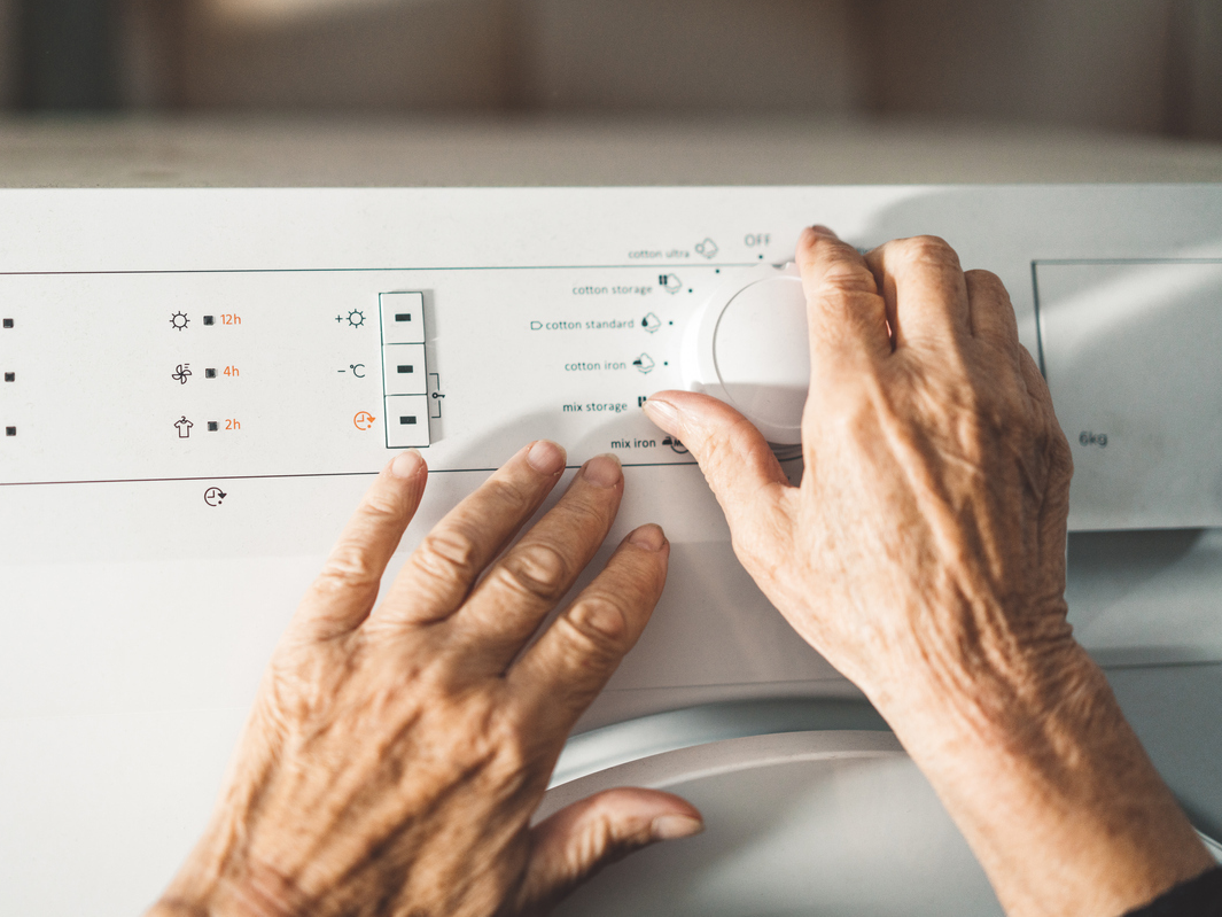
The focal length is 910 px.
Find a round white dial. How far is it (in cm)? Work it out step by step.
Position in the image: (754, 350)
Opposite edges: (742, 277), (769, 440)
Size in the image = sqrt((769 - 742)^2 + (440 - 277)^2) = 165 px
Physical size: about 5.3 cm
Depth = focal length * physical size / size in the image = 910 * 5.3 / 165 = 29.2 cm
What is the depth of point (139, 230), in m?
0.29
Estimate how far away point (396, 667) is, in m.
0.27
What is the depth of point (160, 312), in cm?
28.6
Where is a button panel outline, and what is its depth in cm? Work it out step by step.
Position in the image: (404, 370)
Opposite edges: (401, 292), (407, 447)
Size in the image = sqrt((407 - 401)^2 + (447 - 292)^2) = 155 px
Physical size: about 5.0 cm
Depth = focal length * physical size / size in the image = 910 * 5.0 / 155 = 29.4 cm
